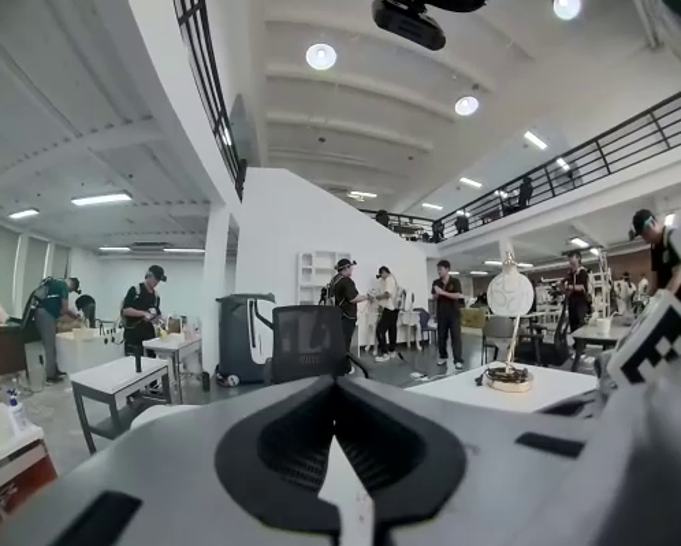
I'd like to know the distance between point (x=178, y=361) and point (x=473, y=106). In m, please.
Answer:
6.86
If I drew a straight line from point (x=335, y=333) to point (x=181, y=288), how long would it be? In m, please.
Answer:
5.99
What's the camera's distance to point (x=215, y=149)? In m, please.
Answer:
2.11
